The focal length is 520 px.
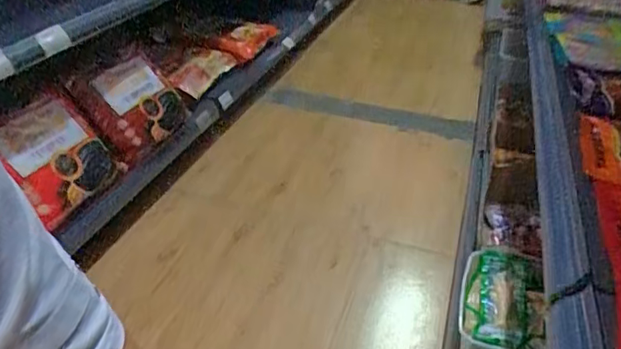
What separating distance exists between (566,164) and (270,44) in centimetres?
99.6

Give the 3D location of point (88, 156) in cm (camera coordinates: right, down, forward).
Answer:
(-48.2, -4.0, 112.6)

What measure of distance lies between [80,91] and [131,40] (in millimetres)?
174

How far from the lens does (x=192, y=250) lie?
1.24 m

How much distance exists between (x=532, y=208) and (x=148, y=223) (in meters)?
0.87

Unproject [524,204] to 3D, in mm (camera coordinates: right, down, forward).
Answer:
(443, 61, 1073)

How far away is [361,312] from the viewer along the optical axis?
115.0 centimetres

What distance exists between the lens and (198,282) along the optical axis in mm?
1150

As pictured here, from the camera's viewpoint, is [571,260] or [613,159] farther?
[613,159]

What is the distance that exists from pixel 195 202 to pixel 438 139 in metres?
0.73

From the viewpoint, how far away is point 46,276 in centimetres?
29.5

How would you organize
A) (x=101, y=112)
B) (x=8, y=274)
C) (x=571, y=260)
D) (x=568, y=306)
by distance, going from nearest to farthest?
(x=8, y=274)
(x=568, y=306)
(x=571, y=260)
(x=101, y=112)

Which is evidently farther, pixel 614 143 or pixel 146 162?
pixel 146 162

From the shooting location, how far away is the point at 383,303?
1.16 metres

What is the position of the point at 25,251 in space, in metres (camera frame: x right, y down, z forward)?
(-0.153, 0.041, 0.278)

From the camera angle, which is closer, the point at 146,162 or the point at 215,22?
the point at 146,162

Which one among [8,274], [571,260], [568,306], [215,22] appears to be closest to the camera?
[8,274]

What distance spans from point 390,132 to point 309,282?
1.910 ft

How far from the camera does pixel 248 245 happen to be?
1.27 metres

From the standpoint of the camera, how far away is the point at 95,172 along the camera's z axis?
3.706 feet

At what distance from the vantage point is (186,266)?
1.19 m

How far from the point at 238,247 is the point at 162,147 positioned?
0.30 meters

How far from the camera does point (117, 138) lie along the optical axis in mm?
1152
